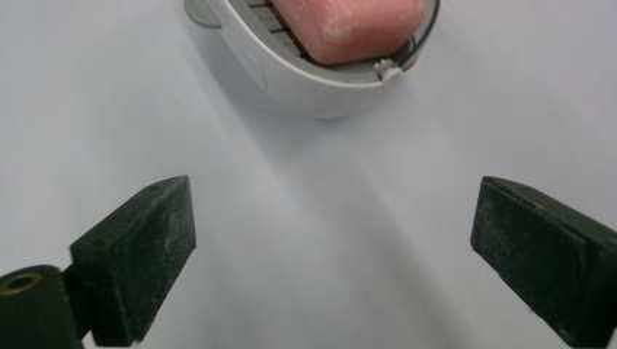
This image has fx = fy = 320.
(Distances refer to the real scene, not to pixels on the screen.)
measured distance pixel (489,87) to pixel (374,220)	9cm.
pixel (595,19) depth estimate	17cm.
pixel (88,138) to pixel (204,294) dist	11cm.
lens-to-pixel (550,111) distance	16cm.
